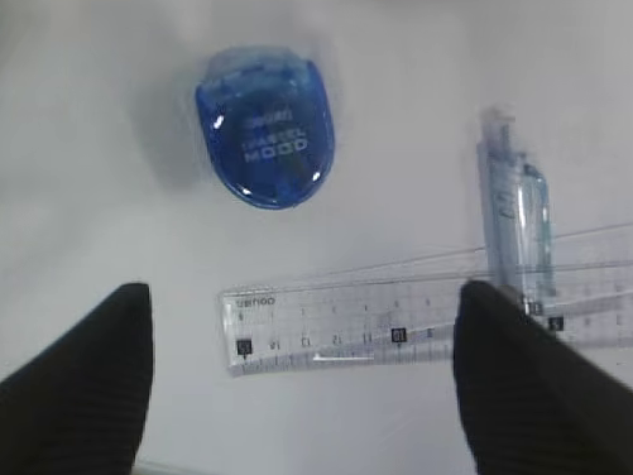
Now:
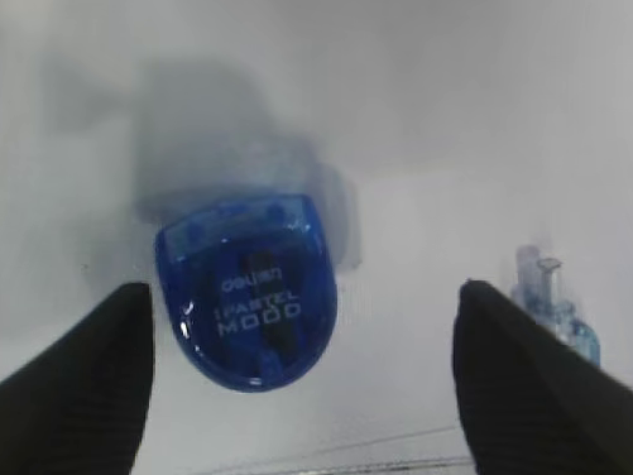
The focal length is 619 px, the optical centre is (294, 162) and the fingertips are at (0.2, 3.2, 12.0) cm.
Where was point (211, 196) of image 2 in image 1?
[236, 58]
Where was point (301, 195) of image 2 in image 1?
[305, 60]
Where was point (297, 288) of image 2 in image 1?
[304, 127]
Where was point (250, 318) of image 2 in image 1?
[268, 150]
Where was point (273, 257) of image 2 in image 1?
[285, 103]
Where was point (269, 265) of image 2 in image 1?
[282, 108]
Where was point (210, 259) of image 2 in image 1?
[237, 104]
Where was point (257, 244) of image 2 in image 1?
[273, 94]
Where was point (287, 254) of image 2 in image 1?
[296, 101]
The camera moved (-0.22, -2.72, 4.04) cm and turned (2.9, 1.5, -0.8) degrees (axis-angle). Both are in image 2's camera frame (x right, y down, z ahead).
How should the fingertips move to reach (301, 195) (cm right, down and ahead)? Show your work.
Match in image 1: (305, 60)
Lens distortion: small
With the camera's turn undone = (305, 60) rotated by (-2.9, -1.5, 0.8) degrees = (290, 92)
Shift in y = 92 - 195 = -103 px
Pixels from centre = 92 - 162 = -70 px
Depth = (focal length * move down - pixels from centre * move ahead) / shift = (619 * (-2.72) - (-70) * 4.04) / (-103) = (-1683.68 - (-282.8)) / (-103) = -1400.88 / (-103) = 13.6 cm
Right of the camera = (x - centre x) * depth / focal length = (301 - 294) * 13.6 / 619 = 0.2 cm
Down from the camera = (y - centre y) * depth / focal length = (195 - 162) * 13.6 / 619 = 0.7 cm
From the fingertips = (right, down, depth) - fingertips = (0.2, 0.7, 13.6) - (0.2, 3.2, 12.0) = (0.0, -2.5, 1.6) cm
Between the fingers? no
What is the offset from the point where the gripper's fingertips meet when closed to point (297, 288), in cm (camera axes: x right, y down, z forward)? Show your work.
Match in image 1: (304, 127)
Lens distortion: small
With the camera's turn undone = (304, 127) rotated by (-2.9, -1.5, 0.8) degrees = (288, 158)
Shift in y = 158 - 288 = -130 px
Pixels from centre = 158 - 162 = -4 px
Depth = (focal length * move down - pixels from centre * move ahead) / shift = (619 * (-2.72) - (-4) * 4.04) / (-130) = (-1683.68 - (-16.16)) / (-130) = -1667.52 / (-130) = 12.8 cm
Right of the camera = (x - centre x) * depth / focal length = (297 - 294) * 12.8 / 619 = 0.1 cm
Down from the camera = (y - centre y) * depth / focal length = (288 - 162) * 12.8 / 619 = 2.6 cm
From the fingertips = (right, down, depth) - fingertips = (0.1, 2.6, 12.8) - (0.2, 3.2, 12.0) = (-0.1, -0.6, 0.8) cm
Between the fingers? maybe
